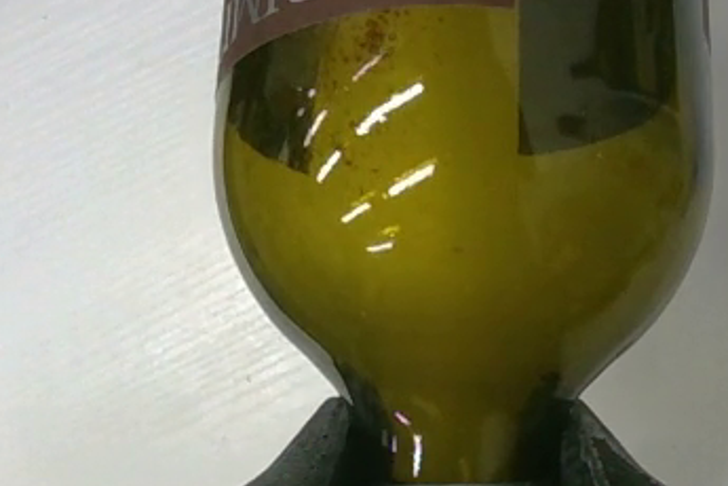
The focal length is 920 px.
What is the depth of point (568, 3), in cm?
11.1
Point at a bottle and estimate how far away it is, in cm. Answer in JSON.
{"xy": [463, 49], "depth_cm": 10.7}
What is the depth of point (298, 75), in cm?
11.3
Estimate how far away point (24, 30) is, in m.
0.27
